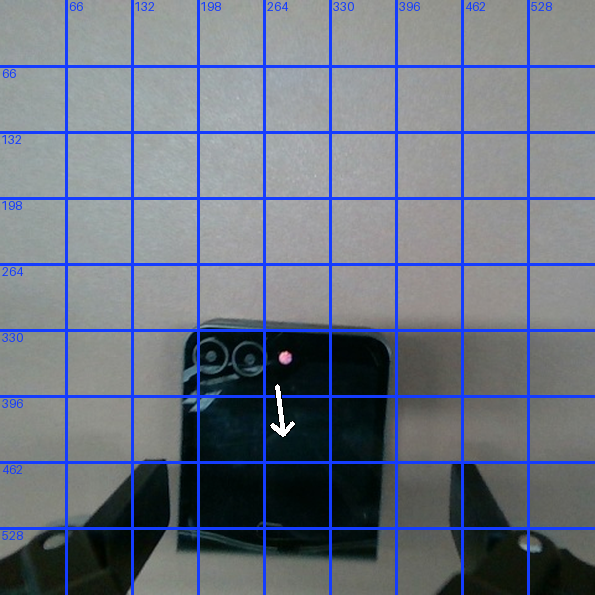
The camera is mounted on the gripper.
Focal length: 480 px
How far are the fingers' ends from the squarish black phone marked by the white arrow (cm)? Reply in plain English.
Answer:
The squarish black phone marked by the white arrow is 1.8 cm away.
